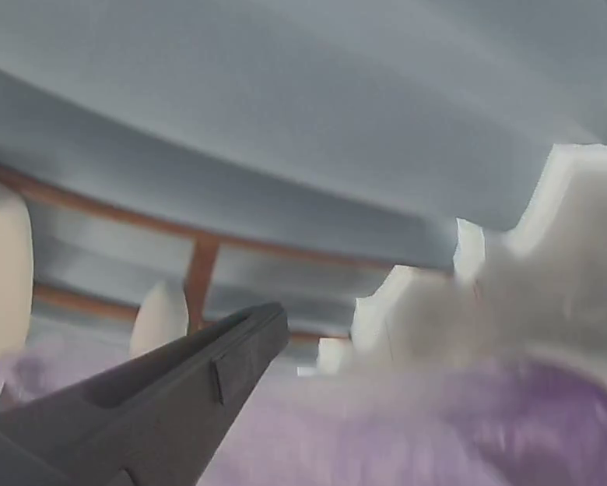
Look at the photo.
* **farther object (the spot at (x=310, y=129) | the spot at (x=474, y=188)):** The spot at (x=474, y=188)
* **the spot at (x=517, y=149) observed depth:** 42.6 cm
* **range the spot at (x=517, y=149) to the spot at (x=496, y=207):** 8.1 cm
* **measured distance the spot at (x=331, y=296) to the spot at (x=474, y=188):** 39.6 cm
